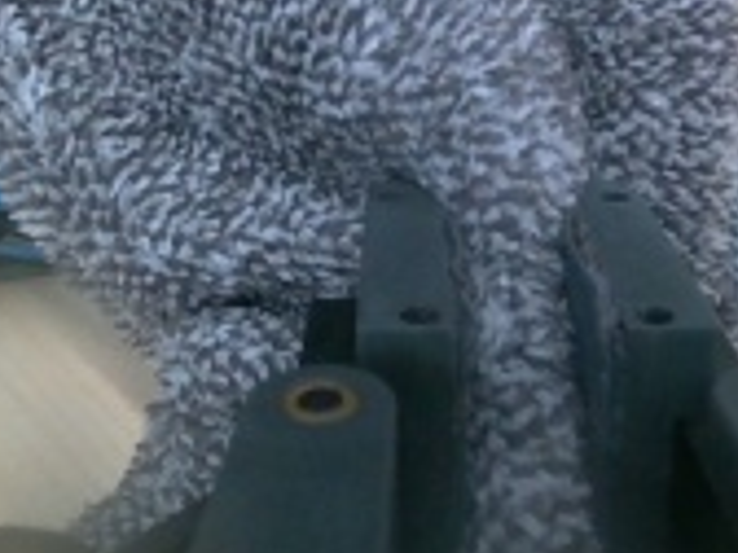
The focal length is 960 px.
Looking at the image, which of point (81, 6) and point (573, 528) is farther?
point (81, 6)

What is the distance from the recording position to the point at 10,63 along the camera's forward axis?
111mm

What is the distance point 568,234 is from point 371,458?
0.039 metres

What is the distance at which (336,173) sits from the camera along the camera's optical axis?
11.1 cm

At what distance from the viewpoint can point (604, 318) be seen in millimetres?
83

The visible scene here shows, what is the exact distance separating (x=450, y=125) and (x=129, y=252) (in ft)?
0.124

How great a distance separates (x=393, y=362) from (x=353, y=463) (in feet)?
0.046

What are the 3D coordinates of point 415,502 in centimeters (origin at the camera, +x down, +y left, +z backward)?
(1.8, -0.4, -8.0)

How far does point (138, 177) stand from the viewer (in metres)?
0.109

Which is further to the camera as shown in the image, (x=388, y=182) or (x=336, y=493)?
(x=388, y=182)

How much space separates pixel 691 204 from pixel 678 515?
0.051 m

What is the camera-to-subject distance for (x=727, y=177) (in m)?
0.121

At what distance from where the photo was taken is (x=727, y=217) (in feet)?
0.403

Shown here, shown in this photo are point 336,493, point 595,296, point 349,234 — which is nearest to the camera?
point 336,493

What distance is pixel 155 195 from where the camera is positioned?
0.109m

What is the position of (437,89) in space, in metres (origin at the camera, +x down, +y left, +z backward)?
(-0.021, -0.008, -0.104)

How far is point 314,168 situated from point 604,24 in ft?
0.134

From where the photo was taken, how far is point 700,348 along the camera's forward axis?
0.254ft

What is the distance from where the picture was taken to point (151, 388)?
0.156 m

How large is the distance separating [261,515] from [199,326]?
0.147 ft

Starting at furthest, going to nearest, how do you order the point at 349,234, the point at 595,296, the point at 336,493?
the point at 349,234, the point at 595,296, the point at 336,493

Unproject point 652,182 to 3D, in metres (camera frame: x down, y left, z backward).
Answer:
(-0.012, -0.035, -0.117)
